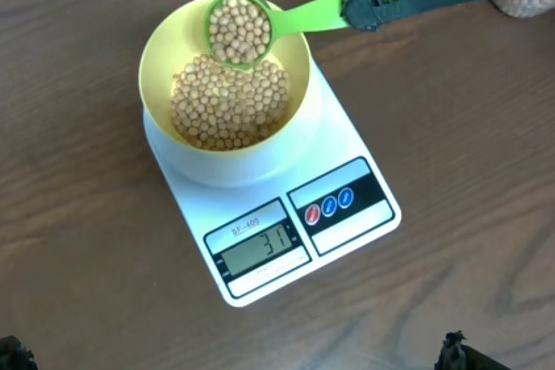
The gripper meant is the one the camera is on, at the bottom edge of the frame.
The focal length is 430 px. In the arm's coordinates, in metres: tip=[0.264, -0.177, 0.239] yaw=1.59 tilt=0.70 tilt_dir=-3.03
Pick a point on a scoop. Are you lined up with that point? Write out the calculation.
Scoop: pixel (314, 17)
Going straight down, the gripper lands at: (259, 334)
Offset right in the picture ~ 0.037 m
Offset up in the picture ~ 0.185 m
Picture right, in the arm's axes = (cos(yaw), sin(yaw)) = (cos(1.59), sin(1.59)) = (-0.019, 1.000)
Picture up, in the arm's axes = (-sin(yaw), cos(yaw)) = (-1.000, -0.019)
Move = offset right * picture right + offset up * picture up = 0.037 * (-0.019, 1.000) + 0.185 * (-1.000, -0.019) = (-0.186, 0.033) m
Target = tip + move = (0.264, -0.177) + (-0.186, 0.033) = (0.078, -0.144) m
Distance to move = sqrt((-0.186)**2 + 0.033**2) = 0.189 m
Lined up (within 0.02 m)? 0.189 >= 0.02, so no
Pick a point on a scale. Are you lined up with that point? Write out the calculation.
Scale: pixel (274, 228)
Going straight down, the gripper lands at: (259, 334)
Offset right in the picture ~ 0.012 m
Offset up in the picture ~ 0.080 m
Picture right, in the arm's axes = (cos(yaw), sin(yaw)) = (cos(1.59), sin(1.59)) = (-0.019, 1.000)
Picture up, in the arm's axes = (-sin(yaw), cos(yaw)) = (-1.000, -0.019)
Move = offset right * picture right + offset up * picture up = 0.012 * (-0.019, 1.000) + 0.080 * (-1.000, -0.019) = (-0.080, 0.010) m
Target = tip + move = (0.264, -0.177) + (-0.080, 0.010) = (0.184, -0.167) m
Distance to move = sqrt((-0.080)**2 + 0.010**2) = 0.081 m
Lined up (within 0.02 m)? 0.081 >= 0.02, so no
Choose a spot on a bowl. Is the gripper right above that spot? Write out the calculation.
Bowl: pixel (229, 169)
Going straight down, the gripper lands at: (259, 334)
Offset right in the picture ~ -0.020 m
Offset up in the picture ~ 0.116 m
Picture right, in the arm's axes = (cos(yaw), sin(yaw)) = (cos(1.59), sin(1.59)) = (-0.019, 1.000)
Picture up, in the arm's axes = (-sin(yaw), cos(yaw)) = (-1.000, -0.019)
Move = offset right * picture right + offset up * picture up = -0.020 * (-0.019, 1.000) + 0.116 * (-1.000, -0.019) = (-0.116, -0.022) m
Target = tip + move = (0.264, -0.177) + (-0.116, -0.022) = (0.148, -0.199) m
Distance to move = sqrt((-0.116)**2 + (-0.022)**2) = 0.118 m
Lined up (within 0.02 m)? 0.118 >= 0.02, so no
